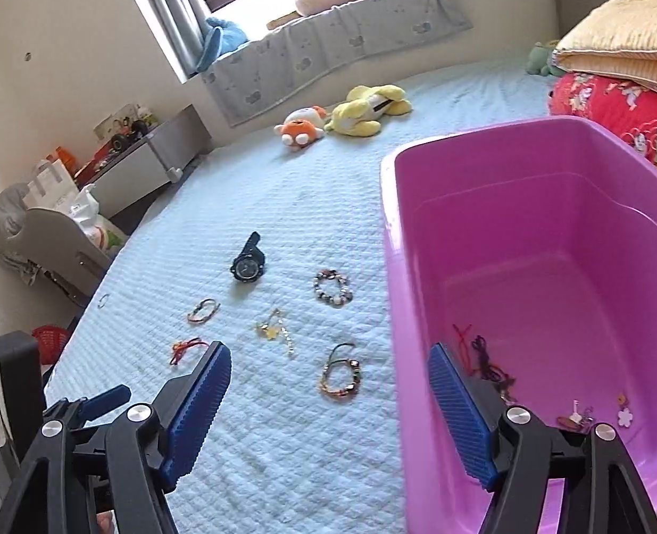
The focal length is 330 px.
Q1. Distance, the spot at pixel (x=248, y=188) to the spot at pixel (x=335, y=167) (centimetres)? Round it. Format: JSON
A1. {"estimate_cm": 27}

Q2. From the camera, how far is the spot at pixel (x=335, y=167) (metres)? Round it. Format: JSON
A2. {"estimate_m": 0.78}

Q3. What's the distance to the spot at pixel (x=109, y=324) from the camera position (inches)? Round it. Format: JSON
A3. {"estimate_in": 27}

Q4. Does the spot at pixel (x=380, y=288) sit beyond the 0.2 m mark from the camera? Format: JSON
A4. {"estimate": true}

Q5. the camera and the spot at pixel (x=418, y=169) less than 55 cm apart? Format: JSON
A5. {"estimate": true}

